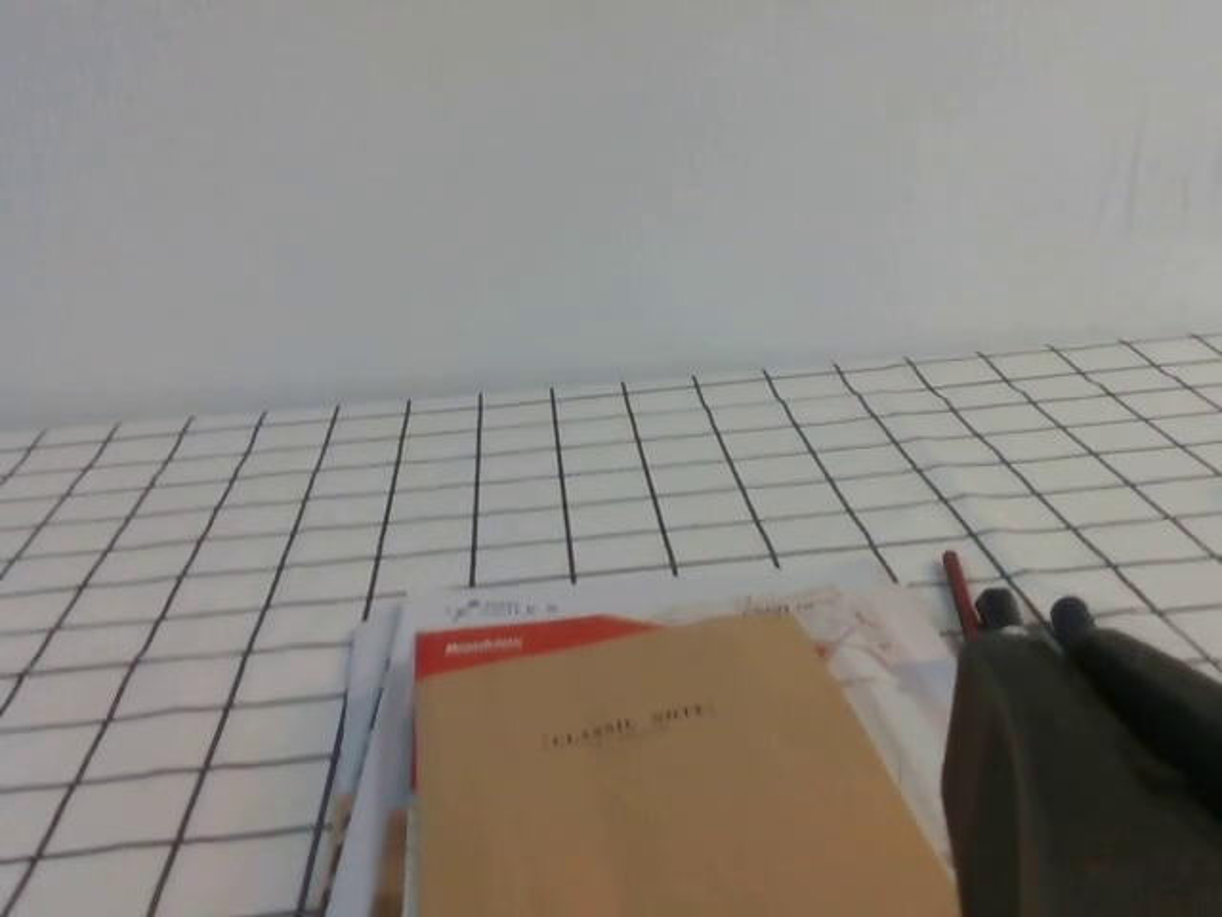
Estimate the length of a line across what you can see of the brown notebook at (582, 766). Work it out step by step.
True size ≈ 14.5 cm
Edge pixels: (419, 766), (883, 766)
Size in the image = 883 − 419 = 464 px
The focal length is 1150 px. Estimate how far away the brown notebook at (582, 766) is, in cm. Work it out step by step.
Depth = focal length × true size / size in the image = 1150 × 14.5 / 464 = 35.9 cm
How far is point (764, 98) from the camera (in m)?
0.696
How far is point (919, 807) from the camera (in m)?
0.351
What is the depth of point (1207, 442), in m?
0.630
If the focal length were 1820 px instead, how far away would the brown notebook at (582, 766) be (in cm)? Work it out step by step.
Depth = focal length × true size / size in the image = 1820 × 14.5 / 464 = 56.9 cm
